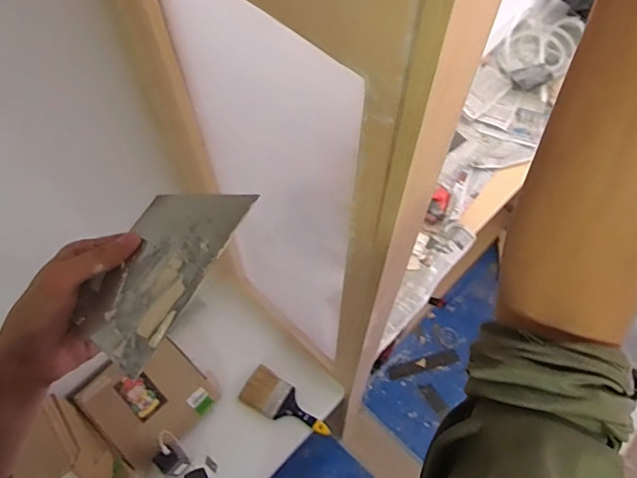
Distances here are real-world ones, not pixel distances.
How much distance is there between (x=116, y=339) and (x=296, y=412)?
1.115 m

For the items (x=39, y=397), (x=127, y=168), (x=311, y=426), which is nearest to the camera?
(x=39, y=397)

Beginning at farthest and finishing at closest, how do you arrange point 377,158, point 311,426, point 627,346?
point 627,346 → point 311,426 → point 377,158

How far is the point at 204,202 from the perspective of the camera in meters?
0.377

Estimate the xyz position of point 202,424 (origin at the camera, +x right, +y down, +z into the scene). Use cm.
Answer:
(-31.3, 50.2, 136.7)

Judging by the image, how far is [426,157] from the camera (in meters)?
0.461

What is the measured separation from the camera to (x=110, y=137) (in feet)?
3.222

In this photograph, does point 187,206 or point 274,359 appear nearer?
point 187,206

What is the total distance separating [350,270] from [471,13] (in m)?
0.473

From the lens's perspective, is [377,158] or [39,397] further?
[377,158]

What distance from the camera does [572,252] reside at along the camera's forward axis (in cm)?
25.9

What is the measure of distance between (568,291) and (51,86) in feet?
2.868

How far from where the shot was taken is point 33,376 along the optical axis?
357 millimetres

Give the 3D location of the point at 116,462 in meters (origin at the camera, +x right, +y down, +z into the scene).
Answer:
(-0.495, 0.550, 1.243)

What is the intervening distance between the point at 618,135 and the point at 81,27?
2.853 feet

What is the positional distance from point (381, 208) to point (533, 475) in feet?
1.139

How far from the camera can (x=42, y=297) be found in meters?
0.349

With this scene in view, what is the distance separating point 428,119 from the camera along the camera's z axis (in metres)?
0.399

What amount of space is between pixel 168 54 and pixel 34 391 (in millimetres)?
552

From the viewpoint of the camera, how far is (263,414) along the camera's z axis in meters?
1.367

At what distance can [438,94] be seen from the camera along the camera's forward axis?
0.381m

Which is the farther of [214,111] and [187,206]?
[214,111]

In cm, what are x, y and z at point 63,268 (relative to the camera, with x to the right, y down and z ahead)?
(-17.8, 2.1, 35.3)
